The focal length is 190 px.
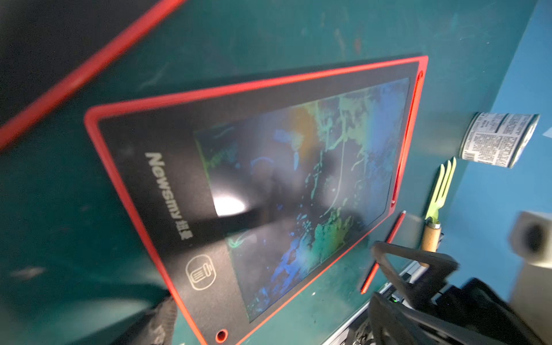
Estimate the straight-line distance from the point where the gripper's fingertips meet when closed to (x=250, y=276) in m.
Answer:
0.025

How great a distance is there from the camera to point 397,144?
0.174 m

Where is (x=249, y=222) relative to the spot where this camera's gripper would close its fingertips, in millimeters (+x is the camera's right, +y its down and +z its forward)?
(-12, -32, 7)

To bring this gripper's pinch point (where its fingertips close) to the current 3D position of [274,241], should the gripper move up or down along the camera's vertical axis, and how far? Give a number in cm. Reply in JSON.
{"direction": "up", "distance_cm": 1.8}

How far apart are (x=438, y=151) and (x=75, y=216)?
0.343 metres

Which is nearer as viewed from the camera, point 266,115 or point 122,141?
point 122,141

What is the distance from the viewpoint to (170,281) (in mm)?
87

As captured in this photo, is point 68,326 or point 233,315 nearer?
point 68,326

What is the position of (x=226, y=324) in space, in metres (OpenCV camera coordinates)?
(-0.028, 0.079, 0.118)

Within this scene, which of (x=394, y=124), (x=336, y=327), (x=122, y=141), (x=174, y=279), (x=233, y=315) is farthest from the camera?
(x=336, y=327)

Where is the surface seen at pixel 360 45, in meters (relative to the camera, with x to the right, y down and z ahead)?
(0.050, -0.075, 0.109)

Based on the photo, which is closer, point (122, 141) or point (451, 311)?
point (122, 141)

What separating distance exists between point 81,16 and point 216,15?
37 millimetres

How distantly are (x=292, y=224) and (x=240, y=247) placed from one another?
0.036 metres

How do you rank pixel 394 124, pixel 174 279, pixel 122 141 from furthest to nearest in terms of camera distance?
pixel 394 124, pixel 174 279, pixel 122 141

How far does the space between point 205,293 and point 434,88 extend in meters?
0.249

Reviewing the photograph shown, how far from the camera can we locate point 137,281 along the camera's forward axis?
80 mm

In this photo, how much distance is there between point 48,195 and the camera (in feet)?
0.184

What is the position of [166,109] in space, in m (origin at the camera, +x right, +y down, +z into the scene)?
(-0.036, -0.024, 0.066)

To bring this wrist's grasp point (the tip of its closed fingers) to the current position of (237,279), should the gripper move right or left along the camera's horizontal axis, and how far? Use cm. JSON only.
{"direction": "left", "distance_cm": 2.0}

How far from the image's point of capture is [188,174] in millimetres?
77

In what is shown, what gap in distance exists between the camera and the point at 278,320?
157 mm

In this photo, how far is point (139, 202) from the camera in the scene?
70 millimetres

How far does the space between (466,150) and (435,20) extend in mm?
252

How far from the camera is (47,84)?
49 millimetres

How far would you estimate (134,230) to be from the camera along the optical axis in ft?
0.239

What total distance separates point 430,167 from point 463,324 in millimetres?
166
